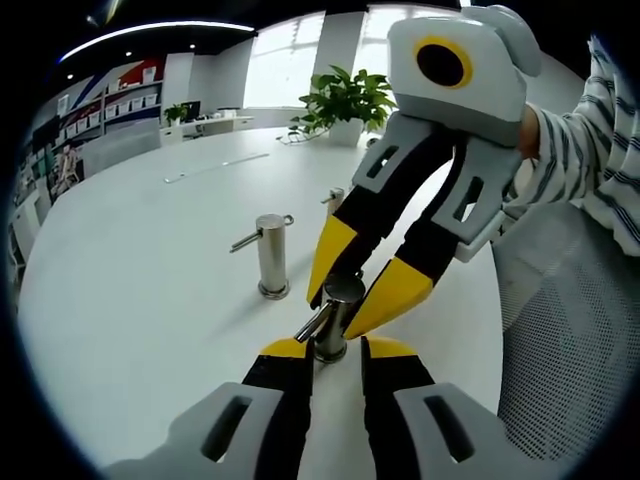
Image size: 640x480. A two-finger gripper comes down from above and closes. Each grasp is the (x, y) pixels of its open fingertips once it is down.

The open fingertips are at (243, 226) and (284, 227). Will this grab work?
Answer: No

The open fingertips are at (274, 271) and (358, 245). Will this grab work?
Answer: No

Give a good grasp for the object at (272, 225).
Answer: [[223, 282], [304, 246]]

